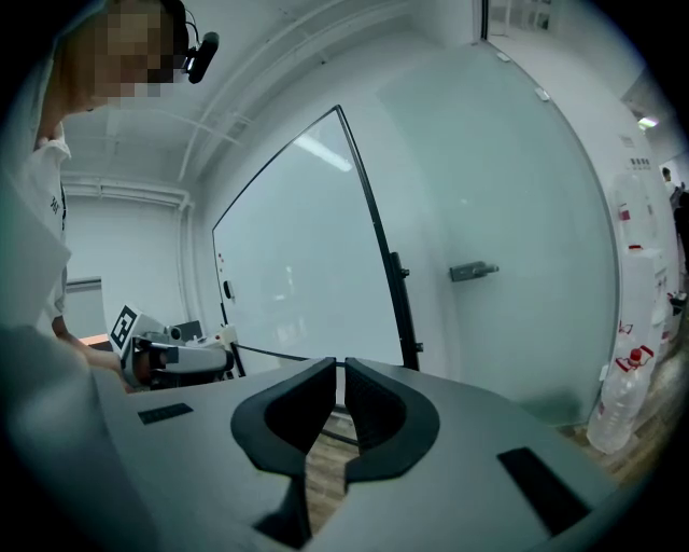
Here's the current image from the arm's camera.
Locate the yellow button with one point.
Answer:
yellow button not found
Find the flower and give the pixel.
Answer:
not visible
